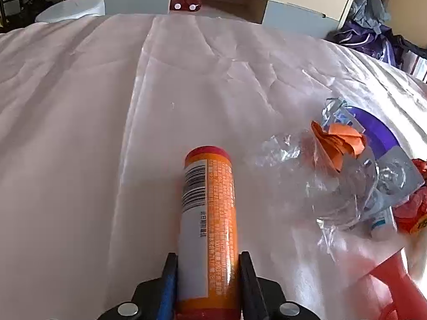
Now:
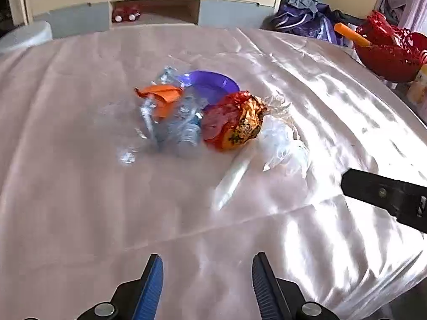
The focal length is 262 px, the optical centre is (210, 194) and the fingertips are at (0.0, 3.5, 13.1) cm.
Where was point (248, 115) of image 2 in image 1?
out of view
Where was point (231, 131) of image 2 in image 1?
[425, 215]
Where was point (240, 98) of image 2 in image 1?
out of view
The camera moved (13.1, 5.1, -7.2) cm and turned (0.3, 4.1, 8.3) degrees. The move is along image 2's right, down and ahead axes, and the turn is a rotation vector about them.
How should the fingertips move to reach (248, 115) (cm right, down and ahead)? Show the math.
Same point in image 1: out of view, so can't triangulate
Depth ≈ 23.1 cm
Right of the camera ≈ 3.5 cm
Down from the camera ≈ -7.3 cm
From the fingertips = (right, down, depth) - fingertips = (3.5, -7.3, 23.1) - (0.0, 3.5, 13.1) = (3.5, -10.8, 10.0) cm
Is that point where the fingertips would close? no
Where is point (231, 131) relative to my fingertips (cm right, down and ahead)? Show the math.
Same point in image 1: (425, 215)
Lens distortion: too large to triangulate
Depth ≈ 23.0 cm
Right of the camera ≈ 1.9 cm
Down from the camera ≈ -5.7 cm
From the fingertips = (right, down, depth) - fingertips = (1.9, -5.7, 23.0) - (0.0, 3.5, 13.1) = (1.9, -9.2, 9.9) cm
Is that point where the fingertips would close? no
